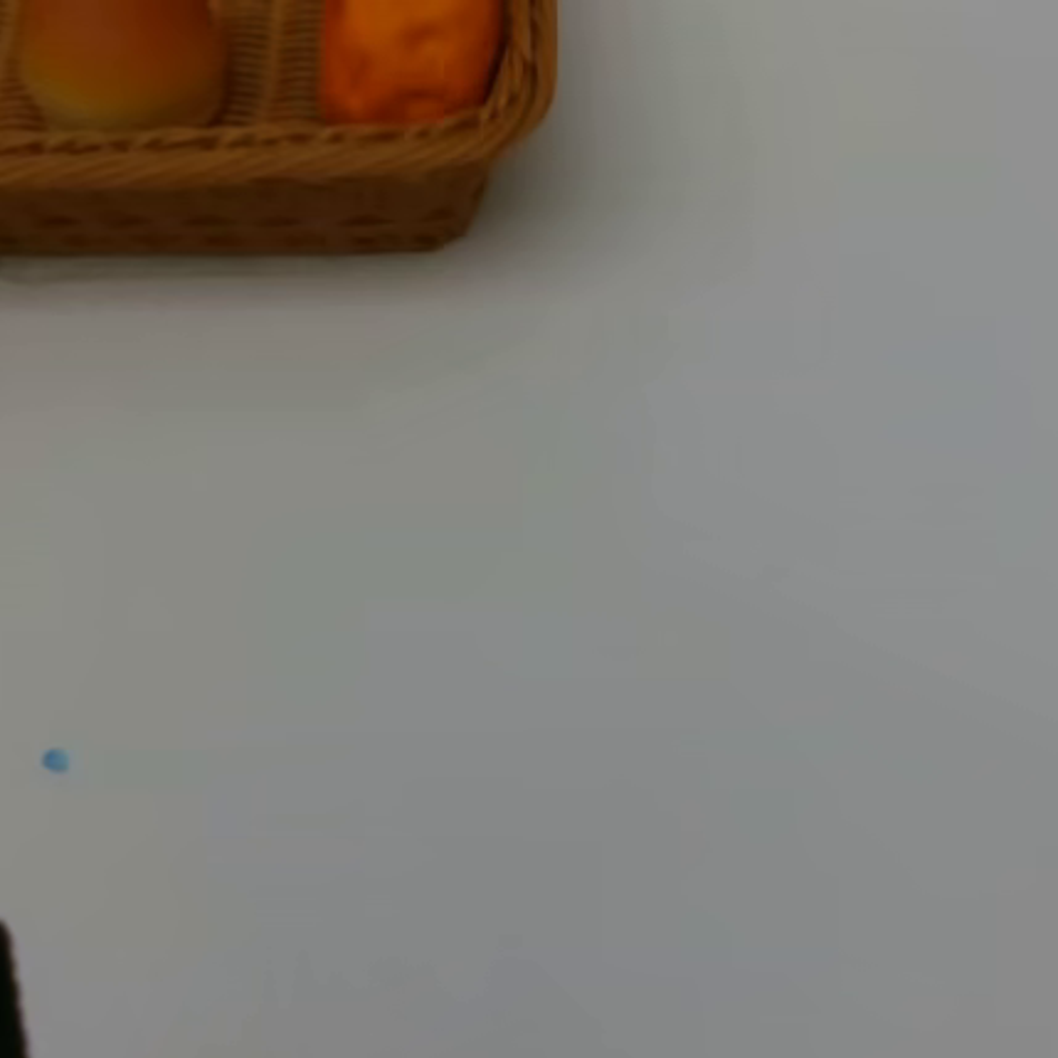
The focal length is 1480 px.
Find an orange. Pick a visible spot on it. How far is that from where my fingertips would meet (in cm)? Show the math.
Where the fingertips would meet: at (577, 983), depth ~ 12.0 cm
Orange: at (405, 55), depth ~ 44.4 cm
Ahead = object depth - fingertip depth = 44.4 - 12.0 = 32.4 cm
Right of the fingertips ~ -3.8 cm
Down from the fingertips ~ -19.3 cm
Straight-line distance = sqrt(ahead**2 + right**2 + down**2) = sqrt(32.4**2 + (-3.8)**2 + (-19.3)**2) = 37.9 cm
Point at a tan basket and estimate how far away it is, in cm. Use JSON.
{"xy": [107, 208], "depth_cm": 45.6}
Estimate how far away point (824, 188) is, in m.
0.507
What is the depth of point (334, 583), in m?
0.430
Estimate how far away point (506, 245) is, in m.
0.498
